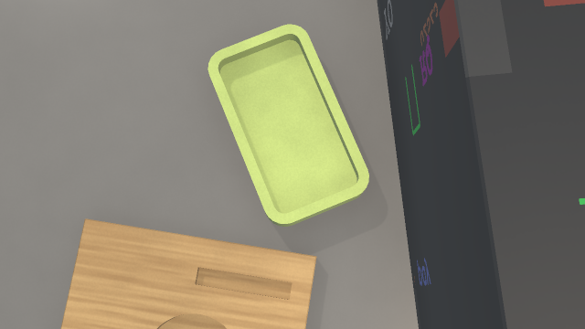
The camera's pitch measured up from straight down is 11°.
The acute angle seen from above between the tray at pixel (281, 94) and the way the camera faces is 21°.
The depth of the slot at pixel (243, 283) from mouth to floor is 4 mm.
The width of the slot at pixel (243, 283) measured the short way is 8 mm.
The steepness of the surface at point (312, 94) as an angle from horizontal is 0°.
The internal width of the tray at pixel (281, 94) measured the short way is 41 mm.
